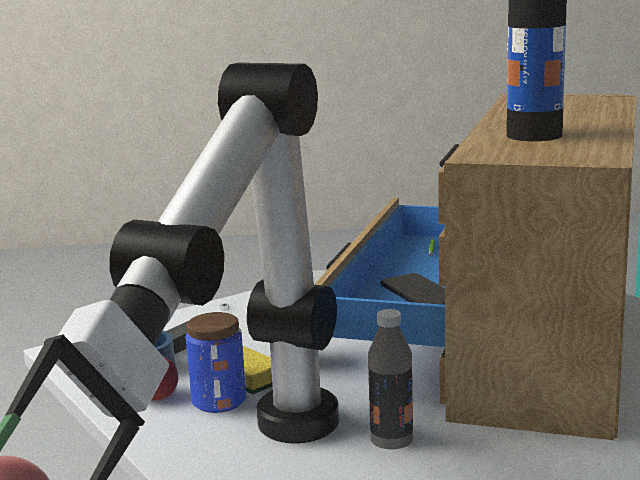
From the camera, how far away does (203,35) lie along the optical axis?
13.918 feet

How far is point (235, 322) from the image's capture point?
136.1 cm

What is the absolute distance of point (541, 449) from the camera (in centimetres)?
124.1

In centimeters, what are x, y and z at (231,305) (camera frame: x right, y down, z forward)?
(-16.2, 12.0, 177.5)

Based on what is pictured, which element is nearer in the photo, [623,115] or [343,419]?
[343,419]

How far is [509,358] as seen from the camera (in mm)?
1265

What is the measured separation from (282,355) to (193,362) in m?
0.157

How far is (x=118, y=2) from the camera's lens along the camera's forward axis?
4.178 metres

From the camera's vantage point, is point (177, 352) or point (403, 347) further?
point (177, 352)

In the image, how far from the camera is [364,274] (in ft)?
5.080

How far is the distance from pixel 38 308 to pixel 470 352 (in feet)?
9.047

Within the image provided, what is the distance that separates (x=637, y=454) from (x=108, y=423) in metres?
0.708

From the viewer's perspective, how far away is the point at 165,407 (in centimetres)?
139.8

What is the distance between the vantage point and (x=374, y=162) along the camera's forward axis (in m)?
4.461

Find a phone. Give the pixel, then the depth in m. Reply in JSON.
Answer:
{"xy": [415, 289], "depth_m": 1.497}

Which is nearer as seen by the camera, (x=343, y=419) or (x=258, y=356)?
(x=343, y=419)

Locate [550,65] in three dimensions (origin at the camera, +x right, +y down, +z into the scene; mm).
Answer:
(304, -230, 1283)

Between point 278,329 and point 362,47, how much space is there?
3.212 meters

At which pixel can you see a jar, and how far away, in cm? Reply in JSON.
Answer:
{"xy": [215, 362], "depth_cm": 134.6}
